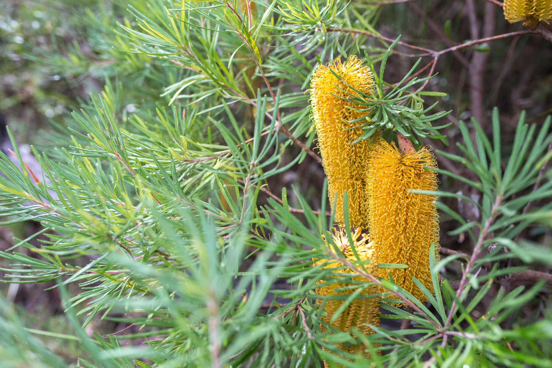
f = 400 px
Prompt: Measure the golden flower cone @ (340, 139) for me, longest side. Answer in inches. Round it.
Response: about 7in

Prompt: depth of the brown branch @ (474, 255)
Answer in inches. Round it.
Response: about 12in

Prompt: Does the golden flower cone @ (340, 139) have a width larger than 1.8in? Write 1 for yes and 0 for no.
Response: 1

